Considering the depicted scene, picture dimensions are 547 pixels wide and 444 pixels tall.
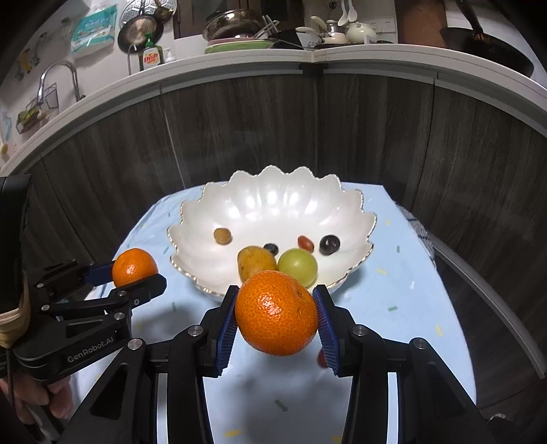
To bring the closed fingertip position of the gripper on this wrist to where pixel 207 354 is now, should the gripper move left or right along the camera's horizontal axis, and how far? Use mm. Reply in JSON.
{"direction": "left", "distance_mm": 26}

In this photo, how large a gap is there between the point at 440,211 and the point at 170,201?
60.5 centimetres

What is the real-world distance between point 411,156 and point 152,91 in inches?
23.94

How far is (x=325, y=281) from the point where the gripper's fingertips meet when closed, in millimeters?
125

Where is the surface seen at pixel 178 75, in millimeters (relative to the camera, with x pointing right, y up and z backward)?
(-234, 380, -355)

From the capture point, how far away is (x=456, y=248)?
31.9cm

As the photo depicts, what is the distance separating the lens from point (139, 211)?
1.682 ft

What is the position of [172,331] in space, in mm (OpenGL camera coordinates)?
(-130, -120, -220)

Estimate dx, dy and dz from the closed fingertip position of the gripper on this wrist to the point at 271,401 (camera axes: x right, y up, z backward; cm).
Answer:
(-0.6, -12.5, -2.8)

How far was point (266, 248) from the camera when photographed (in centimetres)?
29.9

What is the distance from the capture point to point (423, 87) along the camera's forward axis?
248 mm

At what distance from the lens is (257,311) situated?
0.087 m

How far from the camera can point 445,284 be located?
0.361 meters

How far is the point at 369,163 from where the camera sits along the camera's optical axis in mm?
483

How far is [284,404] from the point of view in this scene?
0.504ft

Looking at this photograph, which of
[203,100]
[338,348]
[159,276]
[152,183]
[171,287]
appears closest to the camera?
[338,348]

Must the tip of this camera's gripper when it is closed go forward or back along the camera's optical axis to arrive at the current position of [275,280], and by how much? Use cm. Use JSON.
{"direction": "back", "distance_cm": 3.3}

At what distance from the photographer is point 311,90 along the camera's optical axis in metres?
0.528

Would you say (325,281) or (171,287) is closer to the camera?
(325,281)

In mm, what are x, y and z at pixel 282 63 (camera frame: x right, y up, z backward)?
(16, 472, -435)

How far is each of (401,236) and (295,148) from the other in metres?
0.450

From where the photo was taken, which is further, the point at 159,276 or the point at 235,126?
the point at 235,126

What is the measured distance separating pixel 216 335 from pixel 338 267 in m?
0.210

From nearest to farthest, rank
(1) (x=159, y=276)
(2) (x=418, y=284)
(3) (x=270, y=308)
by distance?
(3) (x=270, y=308), (1) (x=159, y=276), (2) (x=418, y=284)

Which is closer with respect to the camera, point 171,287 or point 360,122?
point 171,287

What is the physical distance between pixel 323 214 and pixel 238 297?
0.275m
